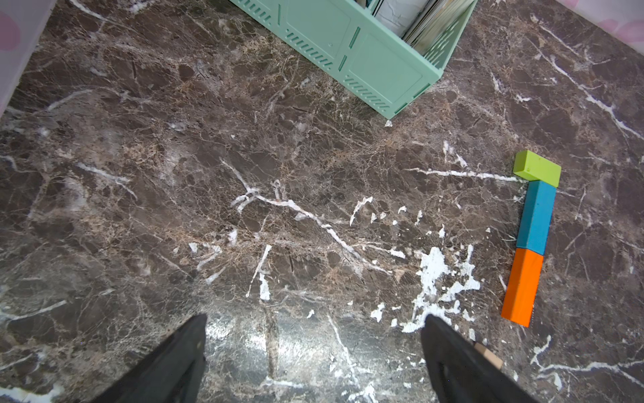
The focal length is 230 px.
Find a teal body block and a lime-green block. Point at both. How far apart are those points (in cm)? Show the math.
Teal body block: pixel (540, 197), depth ≈ 30.2 cm
Lime-green block: pixel (533, 167), depth ≈ 30.3 cm
Gap in the image plane ≈ 4.0 cm
Depth gap = 30.3 − 30.2 = 0.1 cm
Distance = √(gap in the image plane² + depth gap²) = √(4.0² + 0.1²) = 4.0 cm
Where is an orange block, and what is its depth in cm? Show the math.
Location: (528, 261)
Edges: (514, 321), (530, 250)
Apparent size = √((530 − 514)² + (321 − 250)²) = 73 px
Real size ≈ 8.8 cm
Distance = focal length × real size ÷ apparent size = 230 × 8.8 ÷ 73 = 27.7 cm
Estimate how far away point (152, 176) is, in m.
0.23
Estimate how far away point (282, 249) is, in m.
0.25
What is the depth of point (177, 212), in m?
0.23
